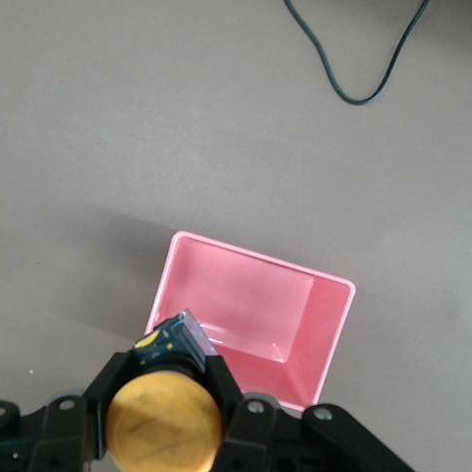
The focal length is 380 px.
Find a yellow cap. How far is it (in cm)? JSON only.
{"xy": [164, 420], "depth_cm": 12.1}
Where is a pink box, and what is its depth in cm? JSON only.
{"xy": [270, 314], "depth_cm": 35.8}
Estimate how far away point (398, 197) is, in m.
0.350
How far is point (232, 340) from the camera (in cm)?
36.1
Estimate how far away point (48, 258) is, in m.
0.355
